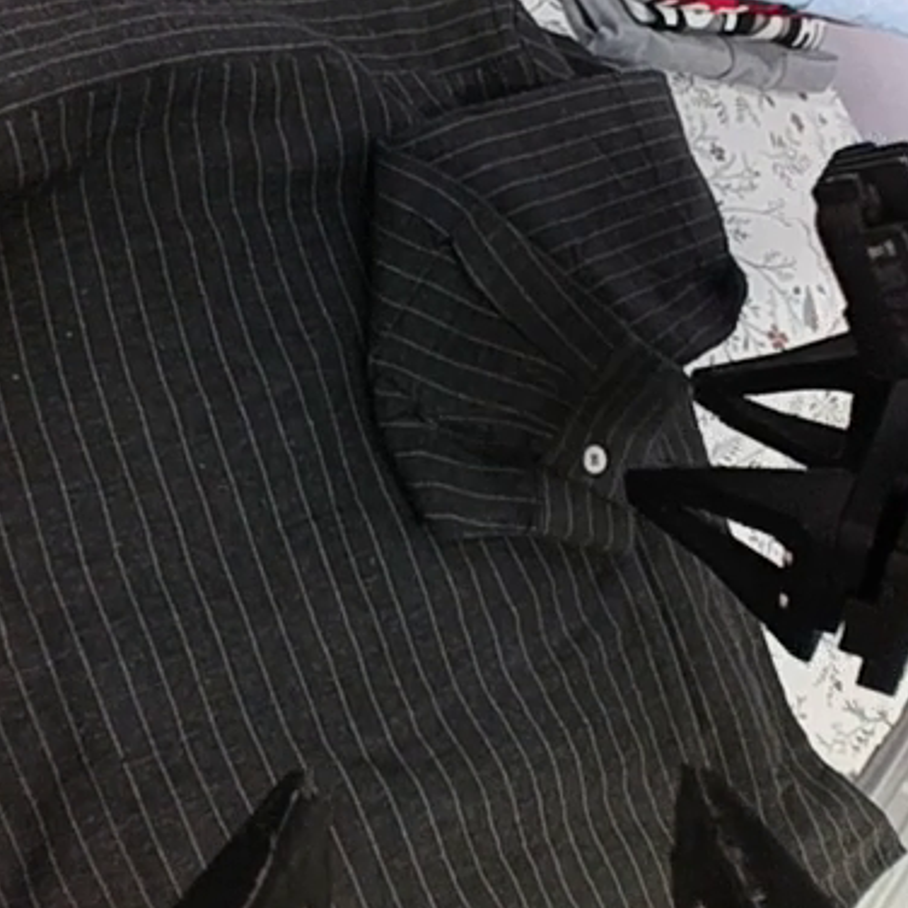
Euclidean distance to the cloth @ <97, 563> from fingertips	19.6 cm
